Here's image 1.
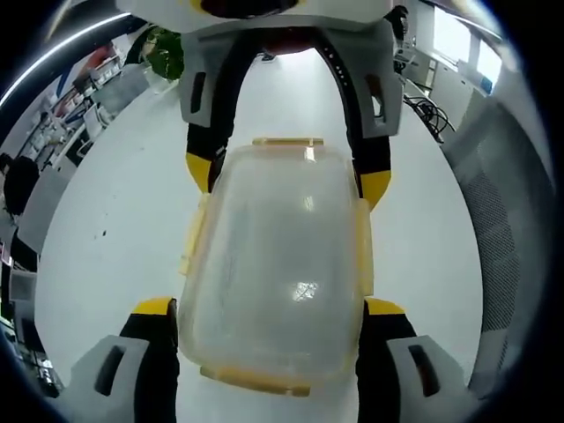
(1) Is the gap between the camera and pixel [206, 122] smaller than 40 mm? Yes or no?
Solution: no
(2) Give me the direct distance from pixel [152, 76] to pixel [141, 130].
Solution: The distance is about 287 mm.
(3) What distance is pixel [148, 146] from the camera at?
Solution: It's roughly 342 mm from the lens.
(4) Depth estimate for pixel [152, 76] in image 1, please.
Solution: Maybe 443 mm.
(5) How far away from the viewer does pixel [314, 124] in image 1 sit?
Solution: Roughly 275 mm from the viewpoint.
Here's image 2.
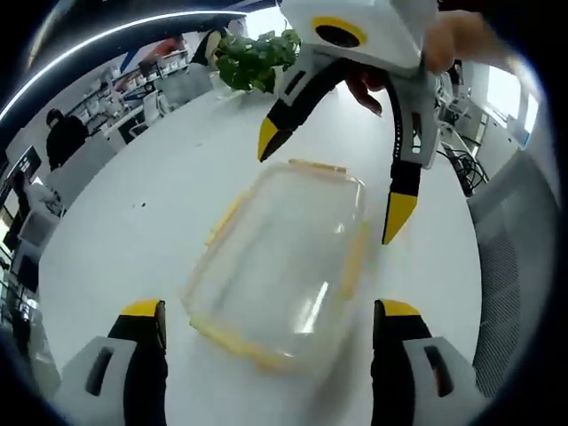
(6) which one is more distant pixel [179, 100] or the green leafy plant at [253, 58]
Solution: Pixel [179, 100] is farther.
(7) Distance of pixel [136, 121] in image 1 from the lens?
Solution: Roughly 486 mm from the viewpoint.
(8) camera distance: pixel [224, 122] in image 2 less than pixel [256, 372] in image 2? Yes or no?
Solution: no
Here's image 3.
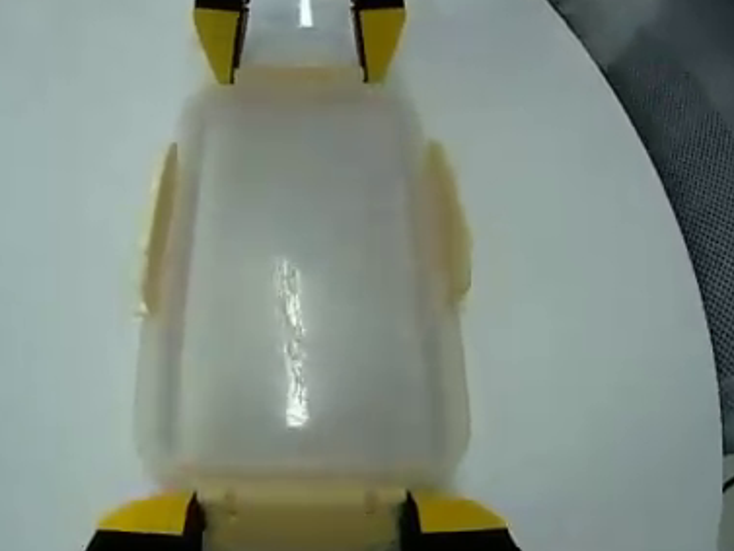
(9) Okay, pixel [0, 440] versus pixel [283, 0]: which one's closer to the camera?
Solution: Pixel [0, 440] is the nearer one.
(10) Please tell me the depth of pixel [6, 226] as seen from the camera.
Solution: 158 mm or so.
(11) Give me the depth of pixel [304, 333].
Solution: Estimated at 140 mm.
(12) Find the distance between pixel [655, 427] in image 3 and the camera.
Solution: Somewhere near 149 mm.
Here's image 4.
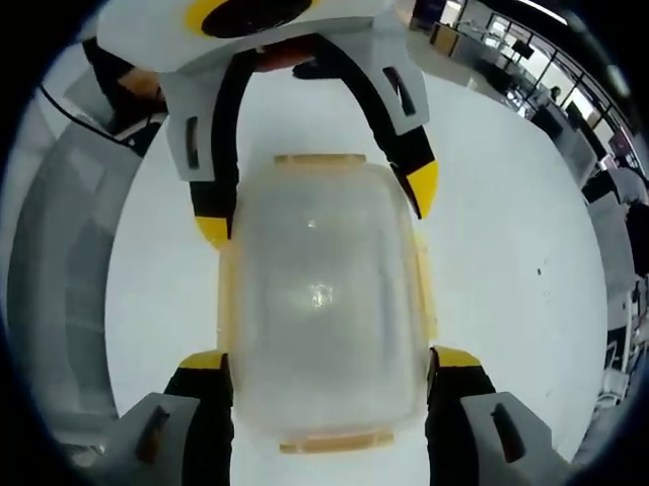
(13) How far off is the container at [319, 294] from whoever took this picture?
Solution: 138 mm or so.
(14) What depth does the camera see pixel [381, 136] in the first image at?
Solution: Close to 89 mm.
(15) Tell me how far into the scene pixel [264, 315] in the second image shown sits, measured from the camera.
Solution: That's 168 mm.
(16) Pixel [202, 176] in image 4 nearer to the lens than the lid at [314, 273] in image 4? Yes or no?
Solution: yes
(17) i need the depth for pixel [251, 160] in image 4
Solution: 222 mm from the camera.
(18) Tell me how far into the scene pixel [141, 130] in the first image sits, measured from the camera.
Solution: Around 413 mm.
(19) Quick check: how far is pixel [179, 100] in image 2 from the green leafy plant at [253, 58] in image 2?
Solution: It's about 1878 mm.
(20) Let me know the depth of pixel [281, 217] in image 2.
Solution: About 243 mm from the camera.
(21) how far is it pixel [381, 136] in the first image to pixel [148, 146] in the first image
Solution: That's roughly 457 mm.
